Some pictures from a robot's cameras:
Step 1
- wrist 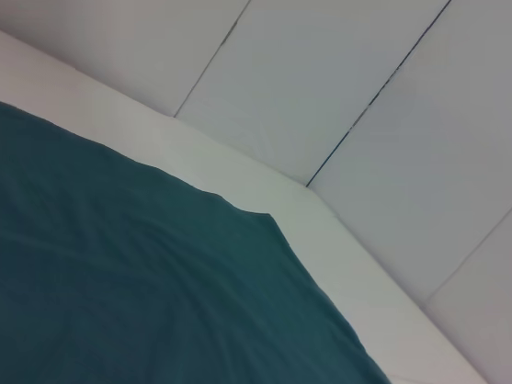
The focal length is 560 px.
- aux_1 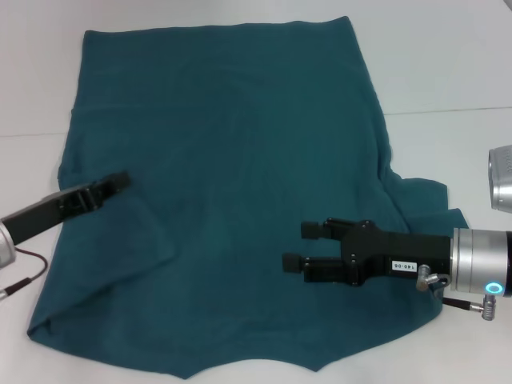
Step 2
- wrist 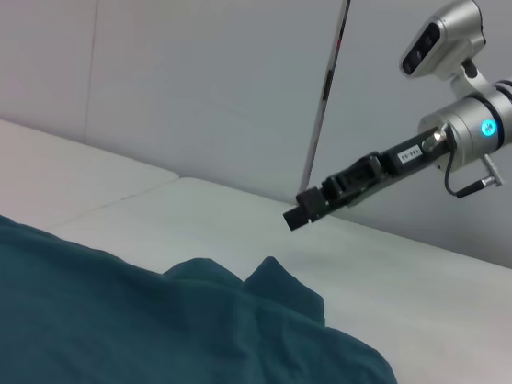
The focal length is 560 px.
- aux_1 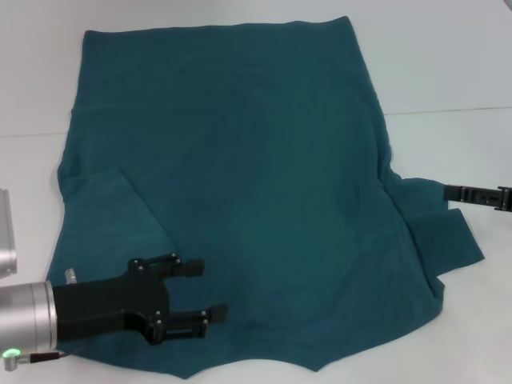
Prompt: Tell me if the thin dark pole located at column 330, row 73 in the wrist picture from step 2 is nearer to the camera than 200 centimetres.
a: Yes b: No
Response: a: Yes

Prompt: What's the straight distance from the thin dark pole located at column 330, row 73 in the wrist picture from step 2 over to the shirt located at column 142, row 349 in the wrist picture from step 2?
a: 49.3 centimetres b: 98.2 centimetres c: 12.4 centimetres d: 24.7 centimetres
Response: a: 49.3 centimetres

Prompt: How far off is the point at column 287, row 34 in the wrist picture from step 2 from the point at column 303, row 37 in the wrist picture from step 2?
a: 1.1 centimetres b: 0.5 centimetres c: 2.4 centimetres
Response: c: 2.4 centimetres

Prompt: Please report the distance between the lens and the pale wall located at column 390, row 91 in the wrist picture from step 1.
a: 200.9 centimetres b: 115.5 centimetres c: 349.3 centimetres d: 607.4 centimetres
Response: b: 115.5 centimetres

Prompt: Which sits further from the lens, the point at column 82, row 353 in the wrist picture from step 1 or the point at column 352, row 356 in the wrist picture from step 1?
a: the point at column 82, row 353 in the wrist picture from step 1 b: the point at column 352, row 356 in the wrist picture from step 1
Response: b: the point at column 352, row 356 in the wrist picture from step 1

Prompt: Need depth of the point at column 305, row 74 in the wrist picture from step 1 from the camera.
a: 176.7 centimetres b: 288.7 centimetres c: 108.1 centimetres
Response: c: 108.1 centimetres

